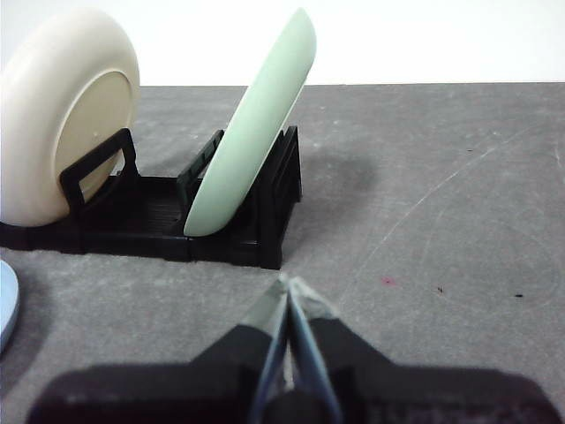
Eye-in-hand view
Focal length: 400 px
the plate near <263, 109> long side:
0.169m.
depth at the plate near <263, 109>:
0.238m.
